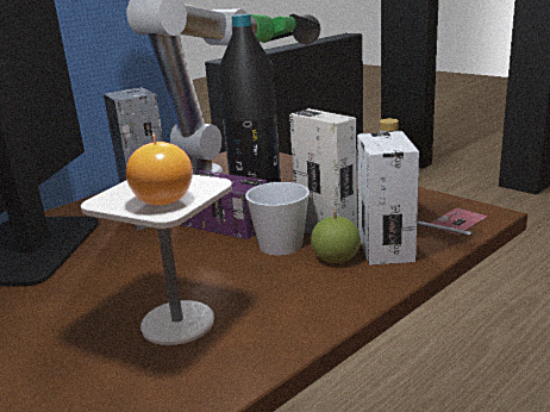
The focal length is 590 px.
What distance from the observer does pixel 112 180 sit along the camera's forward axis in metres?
1.441

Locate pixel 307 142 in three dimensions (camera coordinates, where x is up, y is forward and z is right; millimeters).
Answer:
(90, 839, 46)

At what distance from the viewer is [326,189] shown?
83.8 centimetres

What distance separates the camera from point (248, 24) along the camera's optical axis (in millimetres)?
911

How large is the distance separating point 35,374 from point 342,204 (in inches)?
17.53

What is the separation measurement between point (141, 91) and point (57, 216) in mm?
282

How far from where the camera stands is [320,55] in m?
2.436

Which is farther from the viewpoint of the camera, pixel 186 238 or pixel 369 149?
pixel 186 238

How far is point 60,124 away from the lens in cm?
102.3

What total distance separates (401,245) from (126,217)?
37.9 centimetres

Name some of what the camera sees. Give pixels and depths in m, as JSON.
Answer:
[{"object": "card", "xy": [458, 219], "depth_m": 0.910}, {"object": "box", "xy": [325, 163], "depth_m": 0.824}, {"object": "bottle", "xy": [249, 105], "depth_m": 0.926}]

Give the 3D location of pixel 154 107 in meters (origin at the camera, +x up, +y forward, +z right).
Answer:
(0.150, 0.905, -0.185)

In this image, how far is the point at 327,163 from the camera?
0.820 metres

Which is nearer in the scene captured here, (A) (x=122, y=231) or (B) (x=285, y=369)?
(B) (x=285, y=369)

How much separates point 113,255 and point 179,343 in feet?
0.888

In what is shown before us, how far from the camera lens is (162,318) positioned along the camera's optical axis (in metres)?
0.694

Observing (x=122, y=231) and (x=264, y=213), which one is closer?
(x=264, y=213)

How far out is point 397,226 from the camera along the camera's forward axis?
2.545 feet
